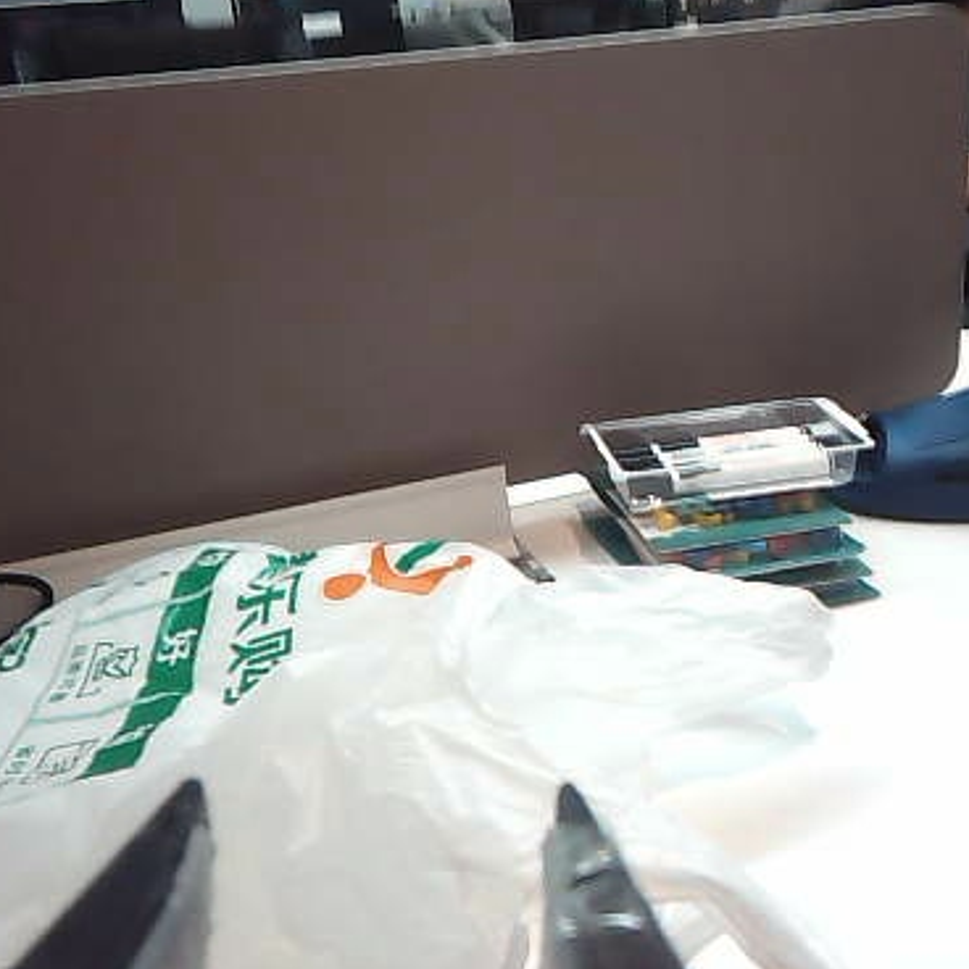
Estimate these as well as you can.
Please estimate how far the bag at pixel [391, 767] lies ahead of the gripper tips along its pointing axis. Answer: roughly 18 centimetres
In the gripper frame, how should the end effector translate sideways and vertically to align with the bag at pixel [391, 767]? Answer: left: 2 centimetres, then down: 19 centimetres
